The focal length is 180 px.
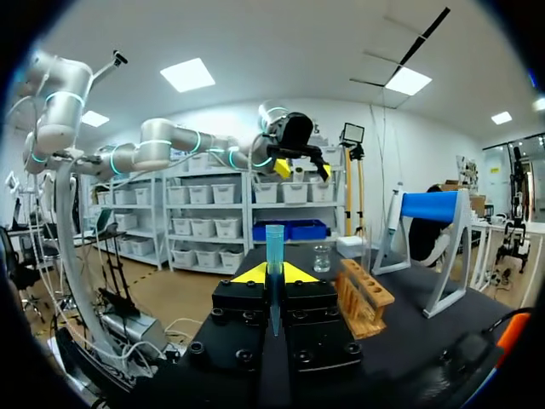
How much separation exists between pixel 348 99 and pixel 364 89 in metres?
0.367

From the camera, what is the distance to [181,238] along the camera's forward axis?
213.6cm

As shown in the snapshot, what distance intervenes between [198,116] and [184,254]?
7.305 feet

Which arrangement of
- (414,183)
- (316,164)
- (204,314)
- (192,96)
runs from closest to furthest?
(316,164)
(204,314)
(192,96)
(414,183)

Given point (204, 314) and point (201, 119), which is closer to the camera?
point (204, 314)

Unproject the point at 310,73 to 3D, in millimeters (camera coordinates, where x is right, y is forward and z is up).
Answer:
(455, 1928, 1649)

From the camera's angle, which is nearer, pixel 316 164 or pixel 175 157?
pixel 316 164

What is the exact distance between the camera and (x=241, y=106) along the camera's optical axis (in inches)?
103.05

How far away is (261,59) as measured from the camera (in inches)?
64.96

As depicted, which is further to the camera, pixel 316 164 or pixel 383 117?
pixel 383 117

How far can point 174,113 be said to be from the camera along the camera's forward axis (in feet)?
8.787

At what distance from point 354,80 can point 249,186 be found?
2.074 m

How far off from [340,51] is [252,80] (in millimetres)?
1247

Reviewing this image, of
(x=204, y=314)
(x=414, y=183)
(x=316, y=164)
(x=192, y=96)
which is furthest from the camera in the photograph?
(x=414, y=183)

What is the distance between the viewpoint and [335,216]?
8.217ft

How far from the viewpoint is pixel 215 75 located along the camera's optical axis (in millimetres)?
1877

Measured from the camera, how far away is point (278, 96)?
254.3cm

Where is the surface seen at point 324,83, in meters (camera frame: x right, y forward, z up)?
(0.691, 2.140, 1.649)

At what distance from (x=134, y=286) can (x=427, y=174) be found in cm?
494.0

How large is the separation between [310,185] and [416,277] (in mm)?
1702

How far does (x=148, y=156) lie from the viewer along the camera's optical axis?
480mm

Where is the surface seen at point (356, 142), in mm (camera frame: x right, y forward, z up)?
(930, 1863, 647)

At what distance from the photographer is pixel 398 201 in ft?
1.457
